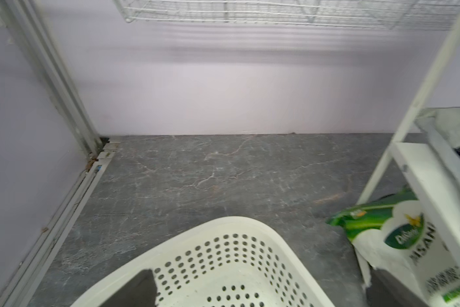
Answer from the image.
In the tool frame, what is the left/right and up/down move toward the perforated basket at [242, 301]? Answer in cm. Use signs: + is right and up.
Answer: (-2.2, -19.6)
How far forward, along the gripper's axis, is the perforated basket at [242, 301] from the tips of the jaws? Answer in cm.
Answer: 11.2
